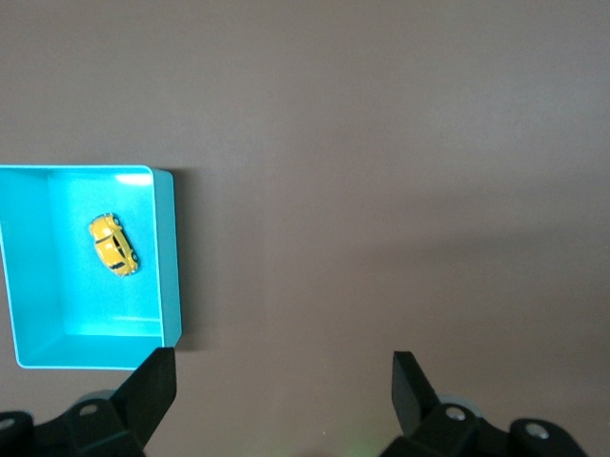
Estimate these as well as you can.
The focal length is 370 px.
The image puts the yellow beetle car at a depth of 62 cm.
The image puts the teal bin at a depth of 68 cm.
In real life, the yellow beetle car is about 11 cm long.
